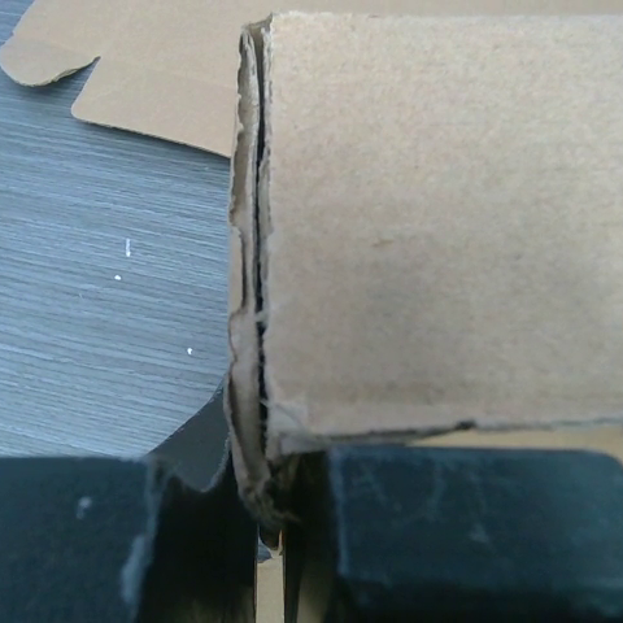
Q1. How far do I need to slide sideways to line up with the cardboard at (162, 81)? Measure in centimetres. Roughly is fine. Spell it out.
A1. seven centimetres to the left

Q2. How far ahead, along the approach direction, is the cardboard at (162, 81) from the gripper fingers? Measure in centimetres. Roughly is fine. Spell it out.
A2. twenty-two centimetres

